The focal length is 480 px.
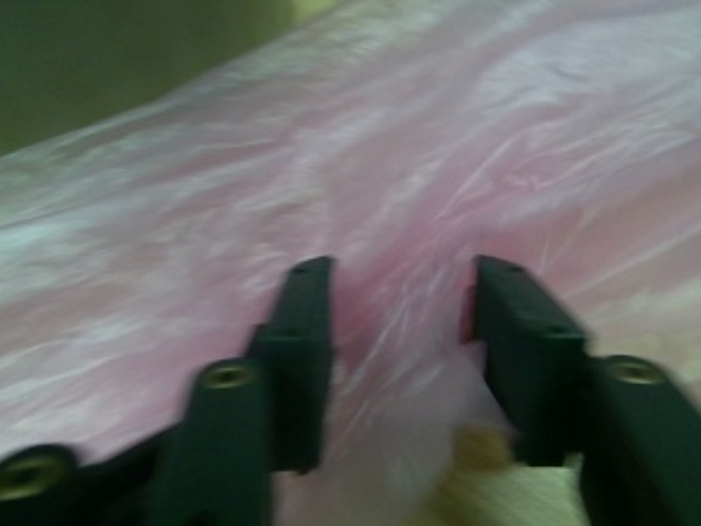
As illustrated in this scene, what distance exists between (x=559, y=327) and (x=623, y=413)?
17 millimetres

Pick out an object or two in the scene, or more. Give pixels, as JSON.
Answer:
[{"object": "bag", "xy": [561, 132]}]

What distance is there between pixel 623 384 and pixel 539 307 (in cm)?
1.9

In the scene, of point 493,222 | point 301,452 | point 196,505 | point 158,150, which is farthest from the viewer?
point 158,150

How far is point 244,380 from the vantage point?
68mm

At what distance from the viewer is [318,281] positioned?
0.09 metres

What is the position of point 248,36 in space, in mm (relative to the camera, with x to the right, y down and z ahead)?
(-37, -83, 175)

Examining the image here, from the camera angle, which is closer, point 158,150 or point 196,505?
point 196,505

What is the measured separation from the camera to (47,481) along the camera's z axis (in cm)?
5.5

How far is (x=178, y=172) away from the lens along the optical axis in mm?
150

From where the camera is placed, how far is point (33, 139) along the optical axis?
15.0 centimetres

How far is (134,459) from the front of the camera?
6.2 cm

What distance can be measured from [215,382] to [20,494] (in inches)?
0.95

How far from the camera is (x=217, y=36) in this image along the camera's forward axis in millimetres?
170

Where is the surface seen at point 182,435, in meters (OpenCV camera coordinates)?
(-0.020, 0.021, 0.058)

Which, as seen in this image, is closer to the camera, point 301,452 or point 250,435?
point 250,435

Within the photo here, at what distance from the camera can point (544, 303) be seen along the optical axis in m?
0.08
